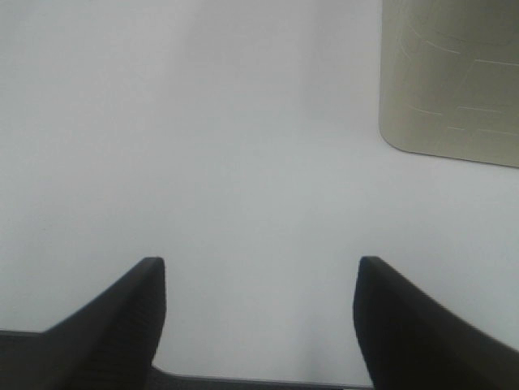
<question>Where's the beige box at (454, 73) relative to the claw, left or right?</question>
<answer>Right.</answer>
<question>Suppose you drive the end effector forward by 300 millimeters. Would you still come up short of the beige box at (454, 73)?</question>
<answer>No.</answer>
